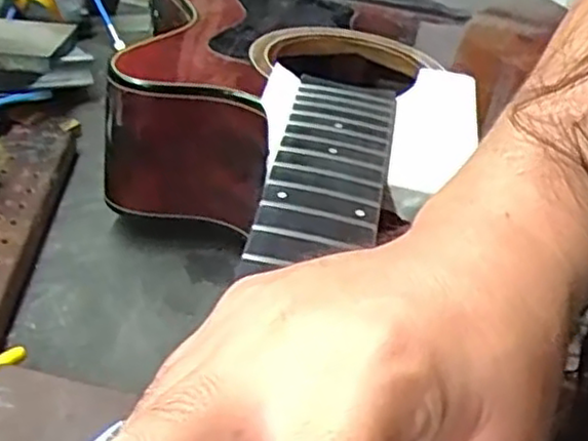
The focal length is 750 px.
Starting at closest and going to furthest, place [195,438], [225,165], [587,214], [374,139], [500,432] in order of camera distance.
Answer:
[195,438]
[500,432]
[587,214]
[374,139]
[225,165]

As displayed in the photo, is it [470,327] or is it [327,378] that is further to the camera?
[470,327]

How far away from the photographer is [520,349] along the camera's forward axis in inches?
7.91

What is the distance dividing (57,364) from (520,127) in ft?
0.910

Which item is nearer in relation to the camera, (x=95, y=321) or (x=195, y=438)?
(x=195, y=438)

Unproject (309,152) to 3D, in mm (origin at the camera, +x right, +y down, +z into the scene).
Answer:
(7, -34, 375)

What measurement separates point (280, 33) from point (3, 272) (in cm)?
24.8

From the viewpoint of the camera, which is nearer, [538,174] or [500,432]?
[500,432]

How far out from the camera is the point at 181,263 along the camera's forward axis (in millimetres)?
488

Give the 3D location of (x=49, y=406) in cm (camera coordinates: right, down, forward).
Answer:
(-11.5, 8.8, 34.4)

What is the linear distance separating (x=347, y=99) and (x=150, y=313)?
0.561 feet

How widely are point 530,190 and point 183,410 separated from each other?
0.143m

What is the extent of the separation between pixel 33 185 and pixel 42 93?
5.70 inches

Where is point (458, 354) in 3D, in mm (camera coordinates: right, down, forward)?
(39, 32, 186)

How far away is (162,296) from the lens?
0.457 meters

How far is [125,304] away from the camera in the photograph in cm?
44.5

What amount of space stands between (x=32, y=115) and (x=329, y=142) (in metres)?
0.331

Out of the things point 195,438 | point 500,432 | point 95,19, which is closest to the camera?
point 195,438

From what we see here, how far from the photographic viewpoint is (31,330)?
417mm

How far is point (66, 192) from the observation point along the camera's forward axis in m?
0.541

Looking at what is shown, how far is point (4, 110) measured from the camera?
0.596m

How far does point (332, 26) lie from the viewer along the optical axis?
54.6cm

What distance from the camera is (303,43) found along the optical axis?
532 millimetres
